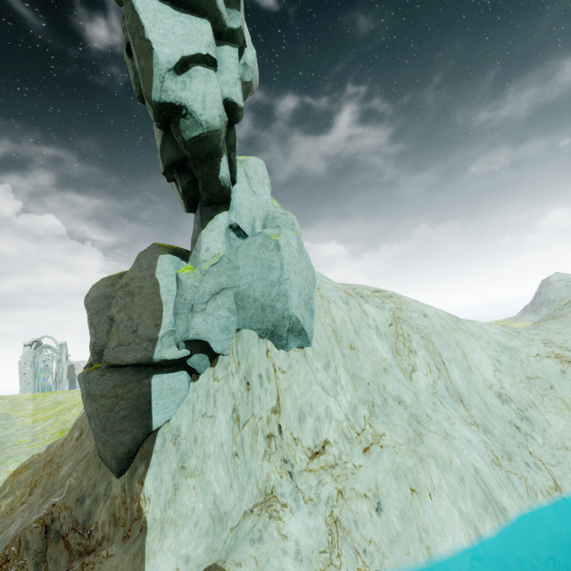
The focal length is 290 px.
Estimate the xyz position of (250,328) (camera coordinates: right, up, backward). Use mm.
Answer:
(-1824, -2239, -14773)

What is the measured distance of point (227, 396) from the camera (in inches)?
550

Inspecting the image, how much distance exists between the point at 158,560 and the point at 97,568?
292 cm

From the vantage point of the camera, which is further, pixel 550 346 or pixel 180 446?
pixel 550 346

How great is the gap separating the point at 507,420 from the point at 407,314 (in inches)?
263

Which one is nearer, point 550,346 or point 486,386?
point 486,386

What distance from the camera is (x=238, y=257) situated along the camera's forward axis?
15102 millimetres

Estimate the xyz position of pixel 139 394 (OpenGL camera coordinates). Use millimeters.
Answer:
(-7329, -5491, -14344)

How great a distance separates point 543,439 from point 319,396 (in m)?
10.5

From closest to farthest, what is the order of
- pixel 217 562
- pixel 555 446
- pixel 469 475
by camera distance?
pixel 217 562
pixel 469 475
pixel 555 446

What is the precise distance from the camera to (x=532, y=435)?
43.6ft

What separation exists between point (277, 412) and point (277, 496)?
121 inches

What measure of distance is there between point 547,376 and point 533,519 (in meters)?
7.51

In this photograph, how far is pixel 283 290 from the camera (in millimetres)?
13992

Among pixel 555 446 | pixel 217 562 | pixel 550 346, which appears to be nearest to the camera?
pixel 217 562

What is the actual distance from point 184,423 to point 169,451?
1.33 metres

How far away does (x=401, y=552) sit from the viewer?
980 centimetres

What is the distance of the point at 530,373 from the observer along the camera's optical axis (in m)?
15.4

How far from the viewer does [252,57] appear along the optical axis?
15.7 meters

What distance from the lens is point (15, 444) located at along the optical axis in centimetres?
2266

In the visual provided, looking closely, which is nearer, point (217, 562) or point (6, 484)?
point (217, 562)

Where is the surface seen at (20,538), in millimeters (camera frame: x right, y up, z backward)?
(-11062, -10541, -11898)

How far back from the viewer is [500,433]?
43.4 feet
